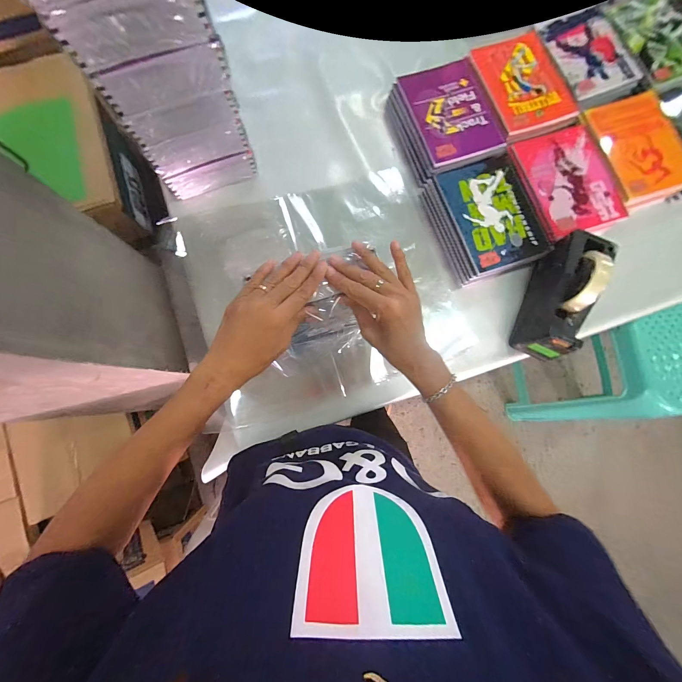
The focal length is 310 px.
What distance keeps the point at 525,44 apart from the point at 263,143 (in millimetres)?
528

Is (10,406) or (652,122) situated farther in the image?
(652,122)

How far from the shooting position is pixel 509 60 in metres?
0.573

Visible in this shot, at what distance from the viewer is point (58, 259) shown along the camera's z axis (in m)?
0.418

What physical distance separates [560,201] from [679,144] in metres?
0.238

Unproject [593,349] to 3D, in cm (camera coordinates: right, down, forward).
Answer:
(98.1, 3.4, 118.8)

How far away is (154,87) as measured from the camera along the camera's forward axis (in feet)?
1.267

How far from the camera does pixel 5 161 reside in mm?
364

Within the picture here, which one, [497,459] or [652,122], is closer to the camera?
[497,459]

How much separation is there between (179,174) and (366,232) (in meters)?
0.334

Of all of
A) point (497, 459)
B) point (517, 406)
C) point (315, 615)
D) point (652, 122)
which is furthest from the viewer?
point (517, 406)

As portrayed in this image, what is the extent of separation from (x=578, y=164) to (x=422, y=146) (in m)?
0.276

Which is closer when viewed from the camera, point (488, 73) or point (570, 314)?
point (570, 314)

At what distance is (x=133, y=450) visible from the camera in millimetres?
295

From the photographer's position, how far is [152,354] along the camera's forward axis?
22.48 inches

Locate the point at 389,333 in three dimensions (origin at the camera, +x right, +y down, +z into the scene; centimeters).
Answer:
(5.3, -0.9, 33.2)

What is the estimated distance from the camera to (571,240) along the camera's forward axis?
0.489 meters

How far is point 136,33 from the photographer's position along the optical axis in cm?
33.4

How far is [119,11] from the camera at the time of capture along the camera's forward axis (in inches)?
12.37

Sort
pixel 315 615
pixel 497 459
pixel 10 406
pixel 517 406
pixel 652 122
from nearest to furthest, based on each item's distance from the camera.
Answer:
pixel 315 615 → pixel 497 459 → pixel 10 406 → pixel 652 122 → pixel 517 406

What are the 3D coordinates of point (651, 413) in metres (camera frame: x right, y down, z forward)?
(0.821, 0.192, 0.808)

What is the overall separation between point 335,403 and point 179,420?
270 millimetres

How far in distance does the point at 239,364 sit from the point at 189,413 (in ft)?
0.223
